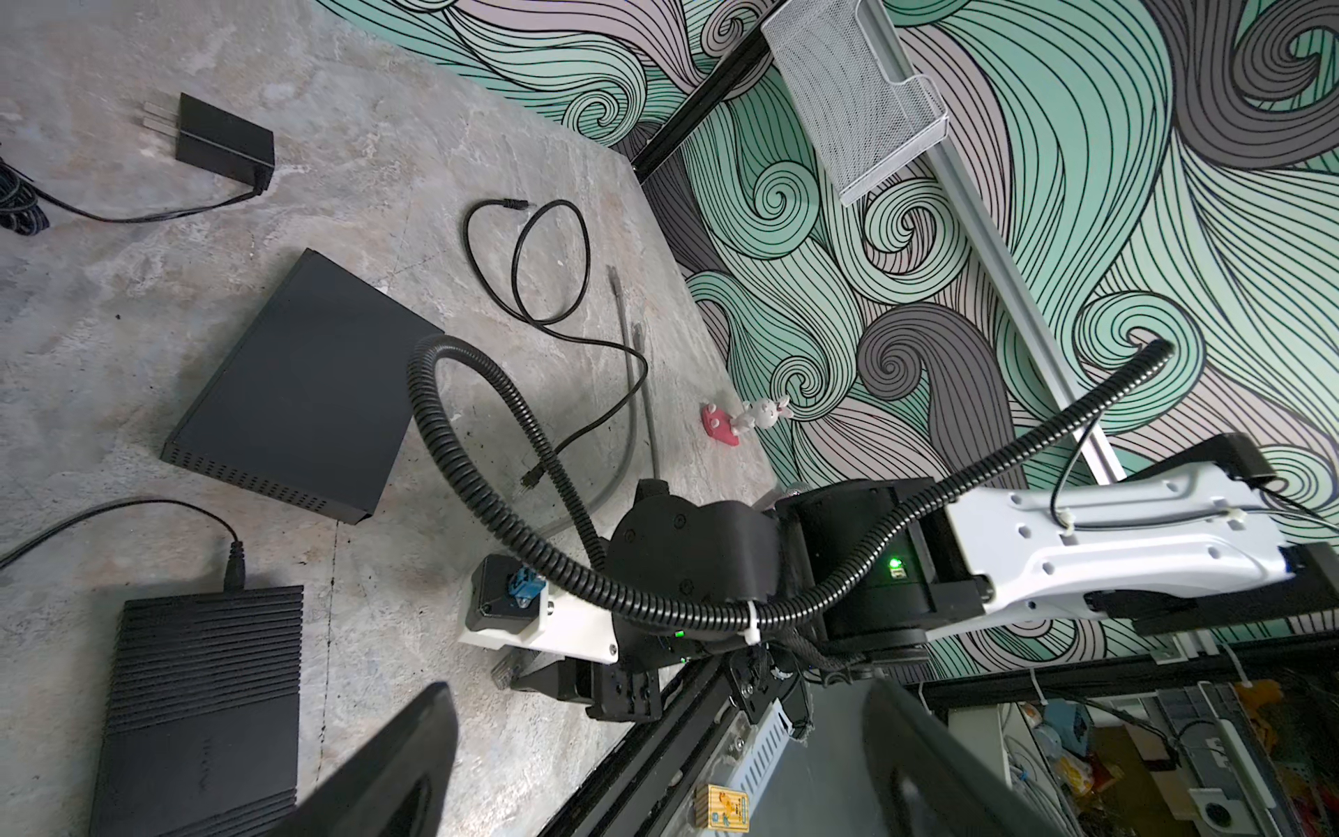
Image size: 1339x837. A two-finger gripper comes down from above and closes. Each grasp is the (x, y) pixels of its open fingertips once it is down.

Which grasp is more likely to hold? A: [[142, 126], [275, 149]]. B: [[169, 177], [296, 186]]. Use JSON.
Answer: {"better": "A", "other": "slips"}

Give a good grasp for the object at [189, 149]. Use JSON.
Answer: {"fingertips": [[156, 143], [279, 165]]}

